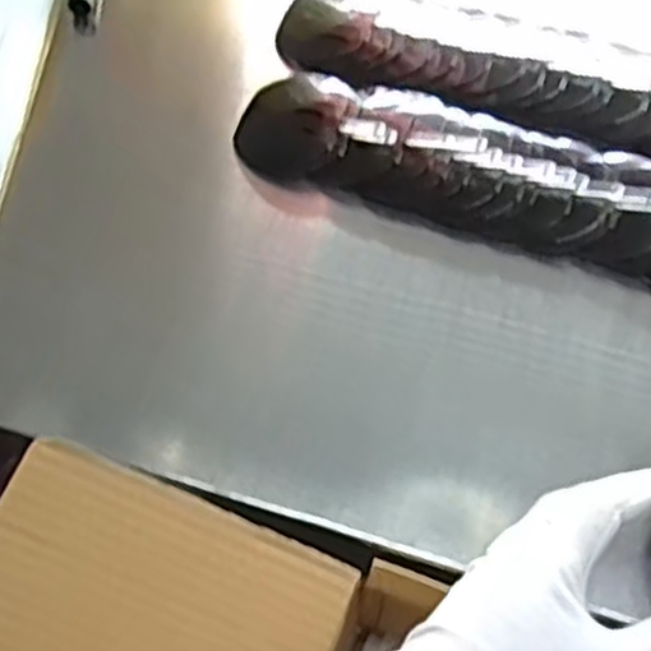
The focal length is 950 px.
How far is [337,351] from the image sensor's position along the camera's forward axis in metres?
0.456

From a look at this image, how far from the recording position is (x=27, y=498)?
377 mm

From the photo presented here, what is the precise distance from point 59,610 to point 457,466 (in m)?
0.184

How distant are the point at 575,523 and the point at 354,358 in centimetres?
15.4

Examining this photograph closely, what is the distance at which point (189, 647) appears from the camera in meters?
0.365

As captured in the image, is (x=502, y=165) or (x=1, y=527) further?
(x=502, y=165)

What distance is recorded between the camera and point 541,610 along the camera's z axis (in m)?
0.307

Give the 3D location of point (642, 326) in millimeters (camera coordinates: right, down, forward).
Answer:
(154, 2, 463)

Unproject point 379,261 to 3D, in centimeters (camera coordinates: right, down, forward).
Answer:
(2.7, -3.1, 47.9)

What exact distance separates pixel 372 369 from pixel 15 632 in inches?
7.71

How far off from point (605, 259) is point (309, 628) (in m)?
0.229

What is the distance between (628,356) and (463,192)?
11.5 centimetres

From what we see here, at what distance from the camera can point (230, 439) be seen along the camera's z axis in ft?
1.439

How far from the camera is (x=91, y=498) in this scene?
15.01 inches

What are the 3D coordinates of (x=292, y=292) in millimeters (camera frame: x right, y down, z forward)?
(-16, -15, 473)

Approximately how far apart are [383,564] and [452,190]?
19.3cm

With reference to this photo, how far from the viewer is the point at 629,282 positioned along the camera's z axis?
0.479 m

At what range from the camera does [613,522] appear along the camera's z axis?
333mm

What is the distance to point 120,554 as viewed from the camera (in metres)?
0.376
